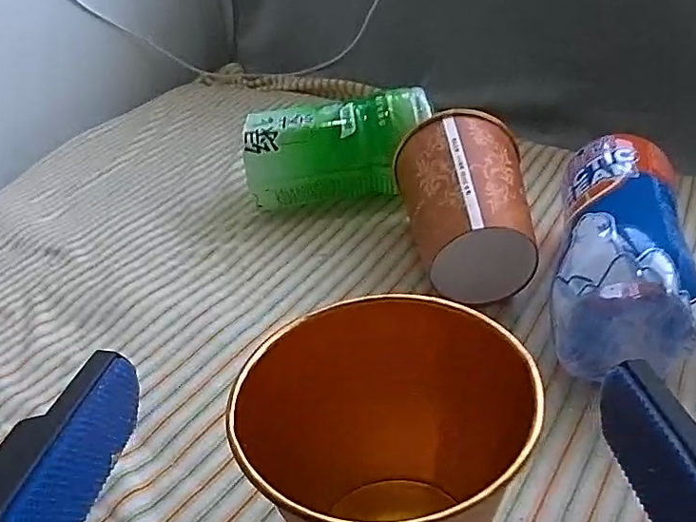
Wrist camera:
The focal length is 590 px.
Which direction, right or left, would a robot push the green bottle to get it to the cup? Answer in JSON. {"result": "right"}
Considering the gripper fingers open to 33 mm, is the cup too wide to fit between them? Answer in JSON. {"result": true}
